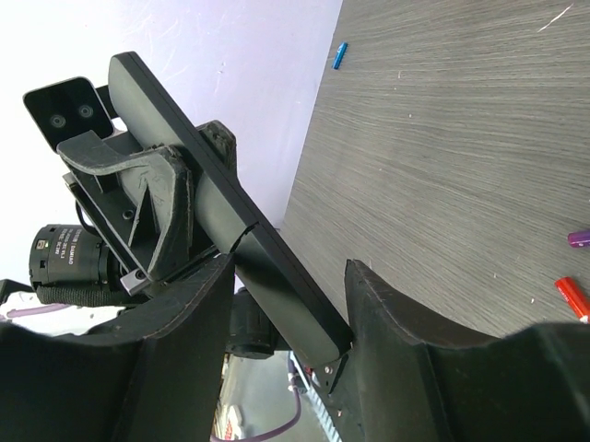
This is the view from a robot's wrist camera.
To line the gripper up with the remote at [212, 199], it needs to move 30 mm left.
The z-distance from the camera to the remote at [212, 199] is 141 mm.
